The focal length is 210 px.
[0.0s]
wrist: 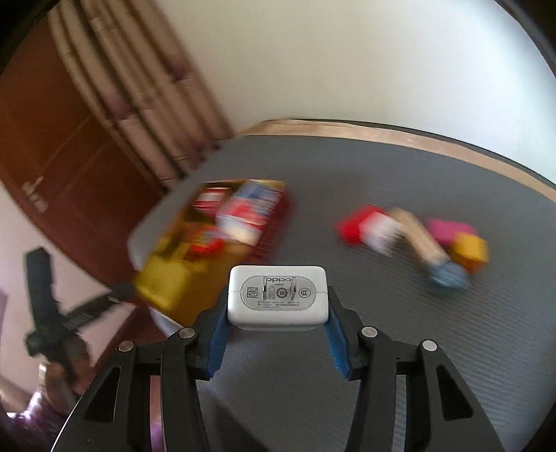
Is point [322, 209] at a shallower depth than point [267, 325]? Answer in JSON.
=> {"value": false}
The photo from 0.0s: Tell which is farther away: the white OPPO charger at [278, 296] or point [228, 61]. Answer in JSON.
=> {"value": "point [228, 61]"}
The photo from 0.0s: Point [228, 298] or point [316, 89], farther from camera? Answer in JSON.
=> {"value": "point [316, 89]"}
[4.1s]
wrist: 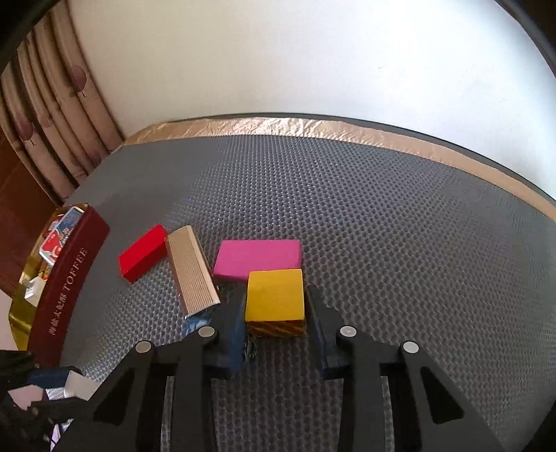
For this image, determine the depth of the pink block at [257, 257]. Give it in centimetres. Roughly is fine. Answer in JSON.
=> {"value_cm": 14}
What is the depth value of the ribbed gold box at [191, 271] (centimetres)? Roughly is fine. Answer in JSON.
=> {"value_cm": 14}
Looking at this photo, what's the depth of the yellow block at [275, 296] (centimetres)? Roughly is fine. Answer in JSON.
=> {"value_cm": 10}
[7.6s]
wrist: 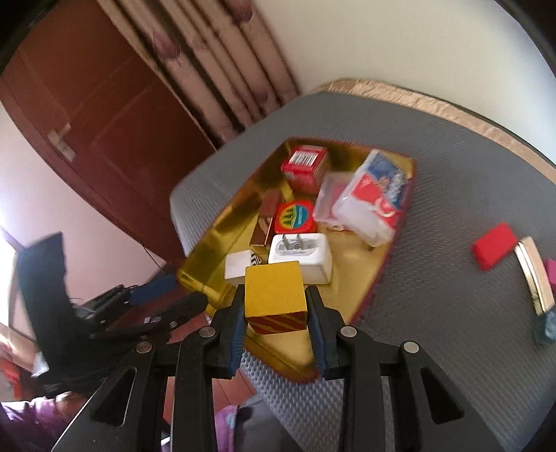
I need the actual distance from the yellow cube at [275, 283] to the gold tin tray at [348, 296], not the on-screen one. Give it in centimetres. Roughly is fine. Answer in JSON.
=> {"value_cm": 12}
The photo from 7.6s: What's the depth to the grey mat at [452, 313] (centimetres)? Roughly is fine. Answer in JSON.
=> {"value_cm": 15}
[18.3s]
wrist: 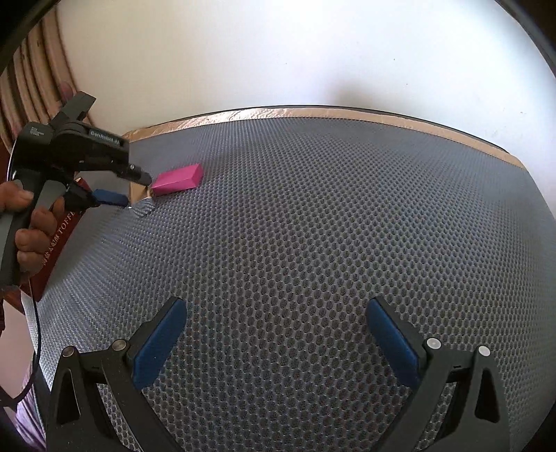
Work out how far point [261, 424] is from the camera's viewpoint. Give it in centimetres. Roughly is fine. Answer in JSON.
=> {"value_cm": 7}
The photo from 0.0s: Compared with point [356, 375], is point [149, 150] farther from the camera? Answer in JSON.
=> {"value": true}
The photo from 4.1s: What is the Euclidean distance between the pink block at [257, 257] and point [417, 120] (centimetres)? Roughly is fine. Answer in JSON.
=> {"value_cm": 41}
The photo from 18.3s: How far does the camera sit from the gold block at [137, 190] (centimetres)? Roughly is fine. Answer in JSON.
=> {"value_cm": 21}
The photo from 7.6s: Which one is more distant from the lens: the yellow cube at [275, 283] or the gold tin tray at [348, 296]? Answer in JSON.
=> {"value": "gold tin tray"}
